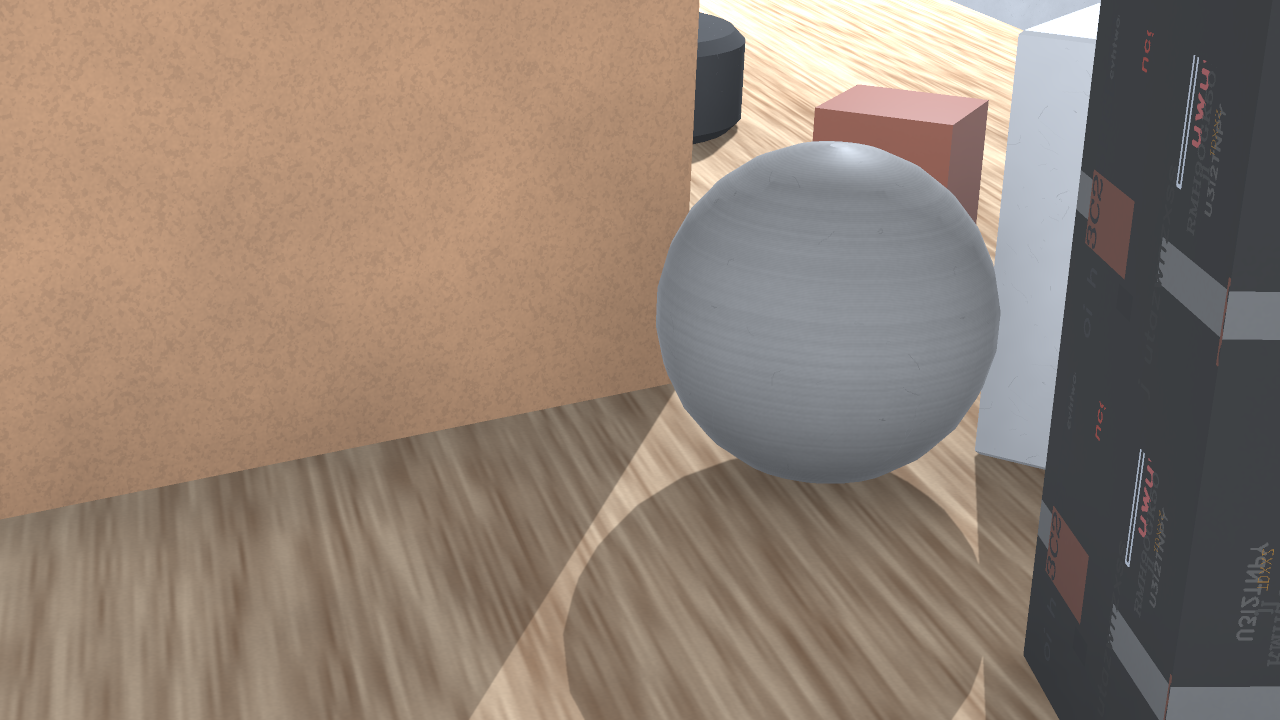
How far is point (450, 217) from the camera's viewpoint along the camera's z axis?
0.39 metres

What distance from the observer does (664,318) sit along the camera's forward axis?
0.36 metres

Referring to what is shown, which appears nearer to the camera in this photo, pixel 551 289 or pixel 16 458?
pixel 16 458

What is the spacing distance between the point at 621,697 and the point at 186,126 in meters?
0.13

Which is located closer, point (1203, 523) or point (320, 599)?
point (1203, 523)

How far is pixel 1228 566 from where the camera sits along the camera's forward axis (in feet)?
0.80

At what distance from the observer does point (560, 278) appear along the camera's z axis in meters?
0.41

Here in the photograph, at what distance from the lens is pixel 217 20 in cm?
34.4

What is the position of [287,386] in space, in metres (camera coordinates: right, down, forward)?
(-0.069, 0.005, 0.375)

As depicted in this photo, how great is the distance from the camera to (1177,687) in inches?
9.75

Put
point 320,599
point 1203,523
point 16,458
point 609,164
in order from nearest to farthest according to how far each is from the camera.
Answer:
point 1203,523
point 320,599
point 16,458
point 609,164

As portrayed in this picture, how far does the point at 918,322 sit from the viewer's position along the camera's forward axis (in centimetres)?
34.4

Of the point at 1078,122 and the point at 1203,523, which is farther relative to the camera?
the point at 1078,122

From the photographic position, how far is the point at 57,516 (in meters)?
0.35

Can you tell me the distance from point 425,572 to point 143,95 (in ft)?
0.32

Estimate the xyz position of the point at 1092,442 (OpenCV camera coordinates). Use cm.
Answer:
(6.6, 1.2, 28.0)

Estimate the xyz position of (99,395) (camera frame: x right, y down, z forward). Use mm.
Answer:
(-100, 7, 353)

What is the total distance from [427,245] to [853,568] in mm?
109

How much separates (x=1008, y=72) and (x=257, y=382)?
50.7 cm

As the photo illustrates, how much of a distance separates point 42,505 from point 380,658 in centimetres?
8.6

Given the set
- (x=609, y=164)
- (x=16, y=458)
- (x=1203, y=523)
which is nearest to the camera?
(x=1203, y=523)

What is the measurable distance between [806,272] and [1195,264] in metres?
0.11

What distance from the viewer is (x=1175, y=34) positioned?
0.25m
